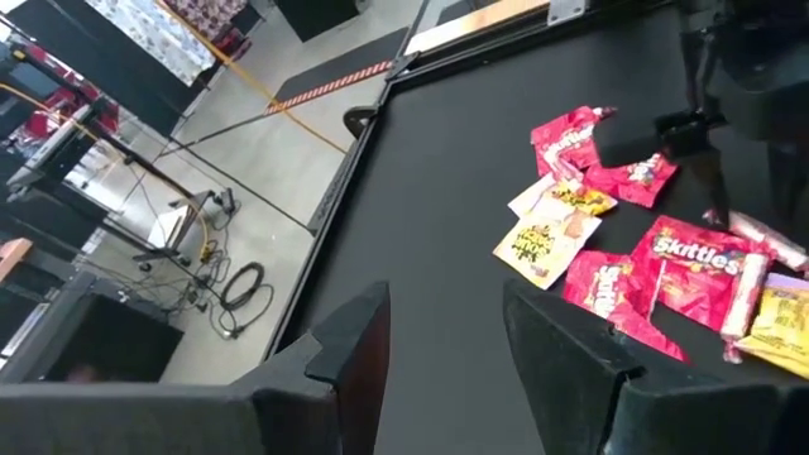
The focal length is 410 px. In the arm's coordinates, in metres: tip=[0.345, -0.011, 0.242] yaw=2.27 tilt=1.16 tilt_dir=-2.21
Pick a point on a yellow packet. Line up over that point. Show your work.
Yellow packet: pixel (537, 248)
Spot straight below the gripper: below the picture
Error right in the picture ≈ 0.005 m
Error up in the picture ≈ 0.192 m
Picture right, in the arm's axes = (cos(yaw), sin(yaw)) = (cos(2.27), sin(2.27)) = (-0.644, 0.765)
Picture up, in the arm's axes = (-sin(yaw), cos(yaw)) = (-0.765, -0.644)
Move = error right × picture right + error up × picture up = 0.005 × (-0.644, 0.765) + 0.192 × (-0.765, -0.644) = (-0.150, -0.120) m
Target = tip + move = (0.345, -0.011) + (-0.150, -0.120) = (0.195, -0.131) m
Length of the move = √((-0.150)² + (-0.120)²) = 0.192 m
Lined up before moving (within 0.02 m)? 0.192 ≥ 0.02, so no
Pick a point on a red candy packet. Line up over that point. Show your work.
Red candy packet: pixel (604, 290)
Spot straight below the gripper: below the picture
Error right in the picture ≈ 0.046 m
Error up in the picture ≈ 0.131 m
Picture right, in the arm's axes = (cos(yaw), sin(yaw)) = (cos(2.27), sin(2.27)) = (-0.644, 0.765)
Picture up, in the arm's axes = (-sin(yaw), cos(yaw)) = (-0.765, -0.644)
Move = error right × picture right + error up × picture up = 0.046 × (-0.644, 0.765) + 0.131 × (-0.765, -0.644) = (-0.130, -0.049) m
Target = tip + move = (0.345, -0.011) + (-0.130, -0.049) = (0.215, -0.060) m
Length of the move = √((-0.130)² + (-0.049)²) = 0.139 m
Lined up before moving (within 0.02 m)? 0.139 ≥ 0.02, so no
